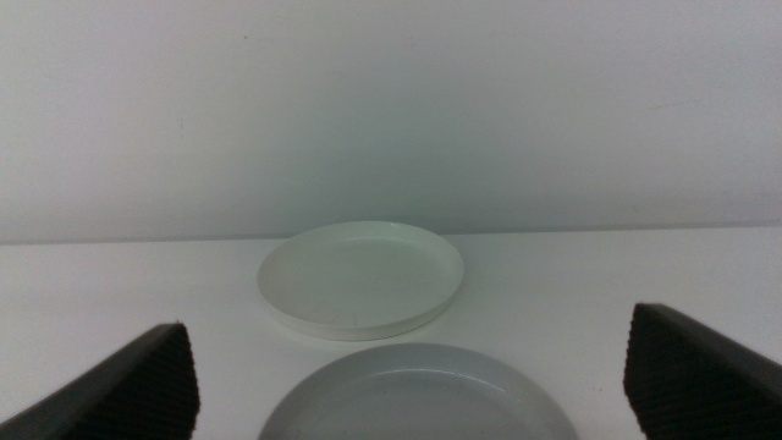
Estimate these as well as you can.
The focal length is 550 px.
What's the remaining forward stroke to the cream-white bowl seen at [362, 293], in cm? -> 34.0 cm from the fingertips.
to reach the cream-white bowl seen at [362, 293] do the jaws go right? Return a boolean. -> False
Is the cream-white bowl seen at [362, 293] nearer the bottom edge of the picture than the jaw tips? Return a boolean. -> False.
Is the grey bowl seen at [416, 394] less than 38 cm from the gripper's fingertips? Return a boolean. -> True
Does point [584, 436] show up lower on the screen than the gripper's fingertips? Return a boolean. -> True.
